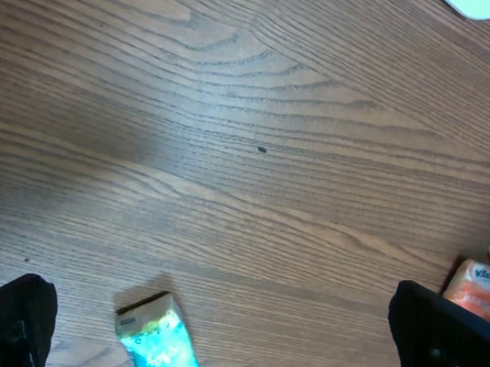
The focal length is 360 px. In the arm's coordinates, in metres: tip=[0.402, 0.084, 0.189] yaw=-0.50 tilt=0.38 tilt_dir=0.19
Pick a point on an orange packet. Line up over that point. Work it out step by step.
Orange packet: at (482, 290)
Going straight down, the gripper lands at: (144, 161)
Error right in the picture ~ 0.356 m
Error up in the picture ~ -0.158 m
Picture right, in the arm's axes = (cos(yaw), sin(yaw)) = (cos(-0.50), sin(-0.50)) = (0.878, -0.479)
Picture up, in the arm's axes = (-sin(yaw), cos(yaw)) = (0.479, 0.878)
Move = error right * picture right + error up * picture up = 0.356 * (0.878, -0.479) + (-0.158) * (0.479, 0.878) = (0.237, -0.309) m
New position = tip + move = (0.402, 0.084) + (0.237, -0.309) = (0.639, -0.225) m
Distance to move = sqrt(0.237**2 + (-0.309)**2) = 0.389 m
Lined up before the move (within 0.02 m)? 0.389 >= 0.02, so no
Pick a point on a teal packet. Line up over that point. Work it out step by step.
Teal packet: at (149, 327)
Going straight down, the gripper lands at: (144, 161)
Error right in the picture ~ -0.003 m
Error up in the picture ~ -0.128 m
Picture right, in the arm's axes = (cos(yaw), sin(yaw)) = (cos(-0.50), sin(-0.50)) = (0.878, -0.479)
Picture up, in the arm's axes = (-sin(yaw), cos(yaw)) = (0.479, 0.878)
Move = error right * picture right + error up * picture up = -0.003 * (0.878, -0.479) + (-0.128) * (0.479, 0.878) = (-0.064, -0.111) m
New position = tip + move = (0.402, 0.084) + (-0.064, -0.111) = (0.338, -0.027) m
Distance to move = sqrt((-0.064)**2 + (-0.111)**2) = 0.128 m
Lined up before the move (within 0.02 m)? 0.128 >= 0.02, so no
